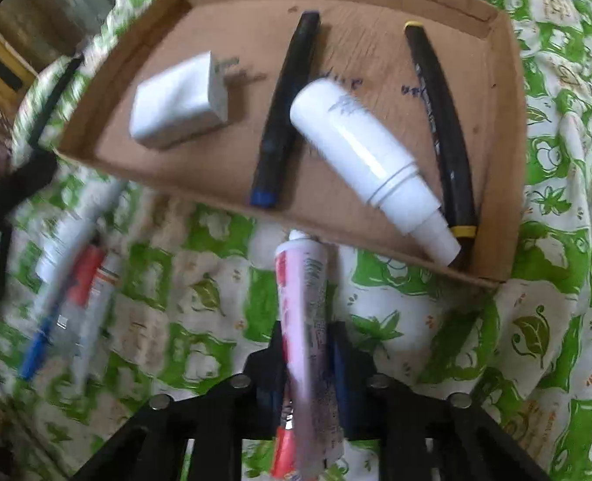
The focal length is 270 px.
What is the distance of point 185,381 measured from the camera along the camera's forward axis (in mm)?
126

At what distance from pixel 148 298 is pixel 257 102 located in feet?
0.441

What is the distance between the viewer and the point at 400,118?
0.417ft

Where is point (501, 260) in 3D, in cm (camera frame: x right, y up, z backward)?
(7.8, -0.6, -8.0)

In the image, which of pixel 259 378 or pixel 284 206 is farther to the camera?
pixel 284 206

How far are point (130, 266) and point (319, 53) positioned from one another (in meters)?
0.185

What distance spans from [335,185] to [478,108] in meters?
0.106

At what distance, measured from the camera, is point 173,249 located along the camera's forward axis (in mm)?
146

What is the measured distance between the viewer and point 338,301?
12.0 cm

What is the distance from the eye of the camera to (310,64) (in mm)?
136

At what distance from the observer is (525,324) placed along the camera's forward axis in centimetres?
7.8

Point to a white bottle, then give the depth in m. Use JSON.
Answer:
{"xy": [368, 158], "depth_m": 0.101}

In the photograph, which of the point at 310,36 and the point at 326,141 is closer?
the point at 326,141

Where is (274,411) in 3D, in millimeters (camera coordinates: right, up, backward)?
(-7, -51, -68)

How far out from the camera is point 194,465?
4.2cm

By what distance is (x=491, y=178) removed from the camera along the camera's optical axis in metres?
0.103

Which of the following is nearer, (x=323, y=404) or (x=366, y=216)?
(x=323, y=404)

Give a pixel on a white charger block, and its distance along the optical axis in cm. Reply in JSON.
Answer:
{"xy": [175, 100], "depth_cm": 12.8}

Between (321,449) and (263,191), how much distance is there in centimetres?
11.6

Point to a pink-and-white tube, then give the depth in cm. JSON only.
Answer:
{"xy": [306, 314], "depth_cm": 9.8}

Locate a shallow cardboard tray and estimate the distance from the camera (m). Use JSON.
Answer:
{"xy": [501, 149], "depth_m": 0.097}
